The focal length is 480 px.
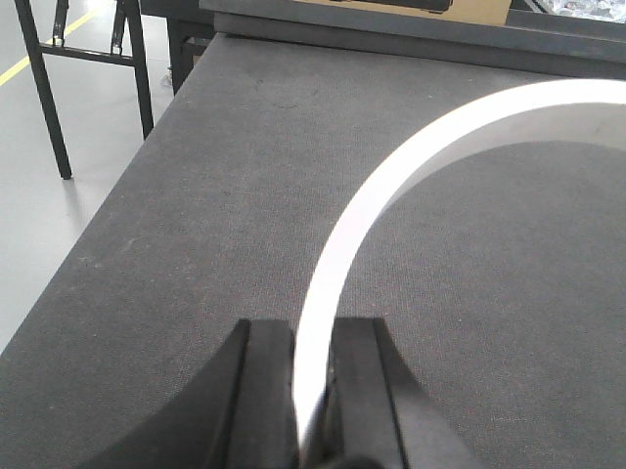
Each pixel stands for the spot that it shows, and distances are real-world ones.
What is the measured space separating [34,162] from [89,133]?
0.914 ft

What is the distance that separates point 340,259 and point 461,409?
0.320 meters

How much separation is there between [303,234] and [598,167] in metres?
0.464

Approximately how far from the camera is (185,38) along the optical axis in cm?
151.0

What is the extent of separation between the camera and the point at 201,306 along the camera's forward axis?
0.436 m

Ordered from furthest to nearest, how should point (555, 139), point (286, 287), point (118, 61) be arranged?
point (118, 61), point (286, 287), point (555, 139)

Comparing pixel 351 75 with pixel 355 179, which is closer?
pixel 355 179

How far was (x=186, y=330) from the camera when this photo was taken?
0.412 metres

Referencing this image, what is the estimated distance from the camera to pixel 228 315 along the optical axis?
43.0 centimetres

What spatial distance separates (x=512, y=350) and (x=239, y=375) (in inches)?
15.77

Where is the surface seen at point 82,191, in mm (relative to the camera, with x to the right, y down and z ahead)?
(-803, -76, 1777)

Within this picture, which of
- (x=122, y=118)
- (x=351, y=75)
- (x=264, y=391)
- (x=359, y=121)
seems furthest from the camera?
(x=122, y=118)

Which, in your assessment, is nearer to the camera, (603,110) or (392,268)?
(603,110)

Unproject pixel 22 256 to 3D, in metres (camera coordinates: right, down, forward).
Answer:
(-0.860, 0.138, 1.493)

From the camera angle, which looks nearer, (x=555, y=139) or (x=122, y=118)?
(x=555, y=139)

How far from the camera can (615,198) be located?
63.5 cm

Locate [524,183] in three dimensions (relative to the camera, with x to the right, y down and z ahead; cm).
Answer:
(29.7, -3.8, 64.4)

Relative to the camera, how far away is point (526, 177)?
656mm

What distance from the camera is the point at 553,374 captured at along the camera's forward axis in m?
0.407

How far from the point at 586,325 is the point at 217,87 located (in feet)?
2.049

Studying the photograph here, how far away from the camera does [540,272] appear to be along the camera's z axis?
1.667ft

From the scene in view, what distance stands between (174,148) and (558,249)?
1.592 ft

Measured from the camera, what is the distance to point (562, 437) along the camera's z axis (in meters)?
0.363
